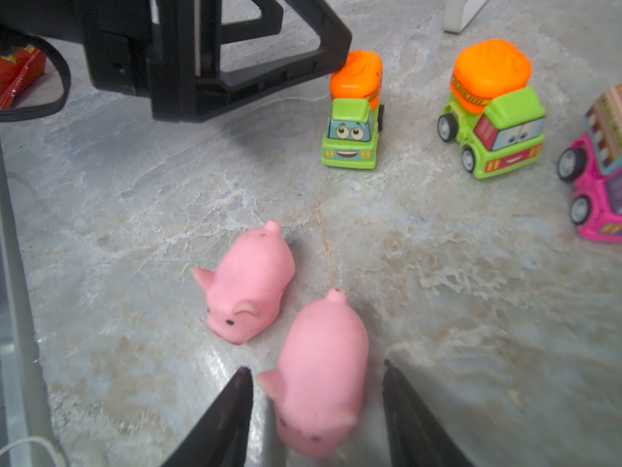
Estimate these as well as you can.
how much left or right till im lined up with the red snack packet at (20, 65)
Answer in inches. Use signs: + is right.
-12.2

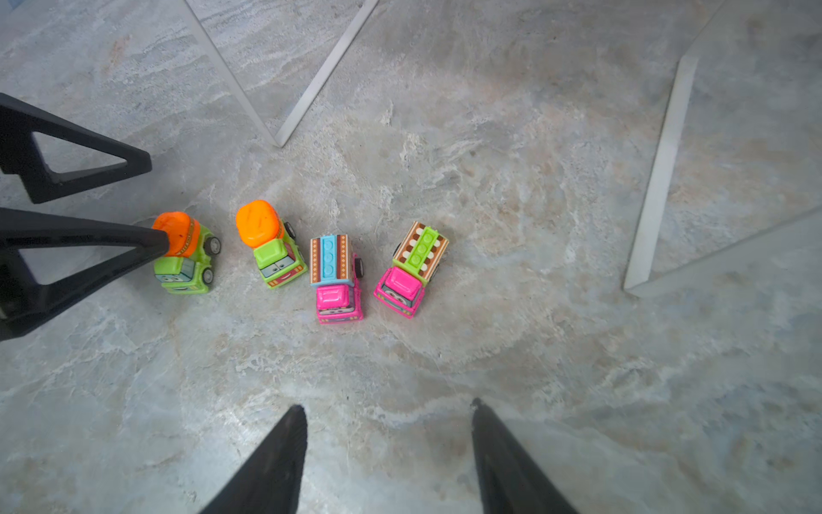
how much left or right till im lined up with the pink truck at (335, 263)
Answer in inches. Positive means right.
-1.2

